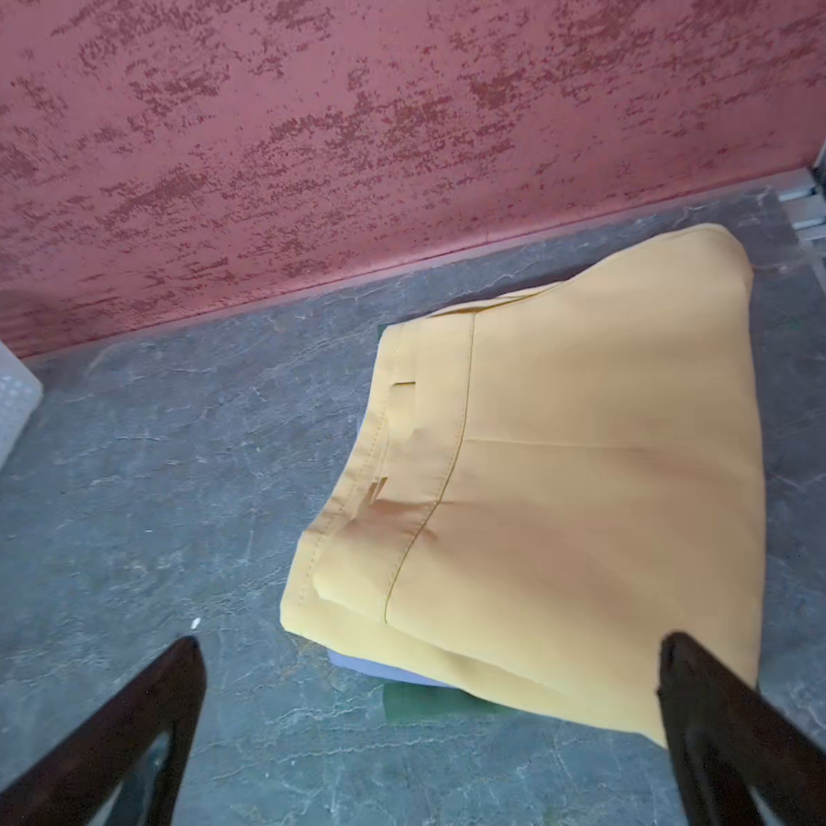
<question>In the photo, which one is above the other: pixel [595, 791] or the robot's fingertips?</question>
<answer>The robot's fingertips</answer>
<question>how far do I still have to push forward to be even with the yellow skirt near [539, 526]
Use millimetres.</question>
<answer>107 millimetres</answer>
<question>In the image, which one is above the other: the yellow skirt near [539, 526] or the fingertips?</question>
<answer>The yellow skirt near [539, 526]</answer>
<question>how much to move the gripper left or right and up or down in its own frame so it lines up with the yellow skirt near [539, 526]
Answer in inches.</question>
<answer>Right 2.1 inches, down 2.2 inches</answer>
